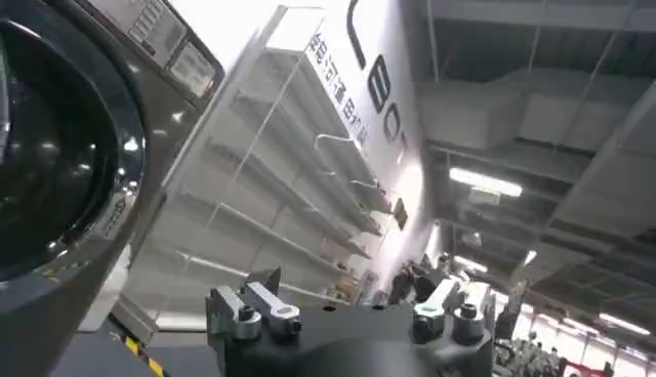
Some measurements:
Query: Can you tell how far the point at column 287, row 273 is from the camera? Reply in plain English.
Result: Close to 10.6 feet.
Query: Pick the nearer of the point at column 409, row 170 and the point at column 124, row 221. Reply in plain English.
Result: The point at column 124, row 221 is nearer.
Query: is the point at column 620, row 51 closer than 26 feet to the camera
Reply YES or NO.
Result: YES
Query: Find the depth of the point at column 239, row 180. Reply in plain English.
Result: Maybe 7.6 feet.
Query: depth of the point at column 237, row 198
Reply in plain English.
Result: About 7.8 feet.
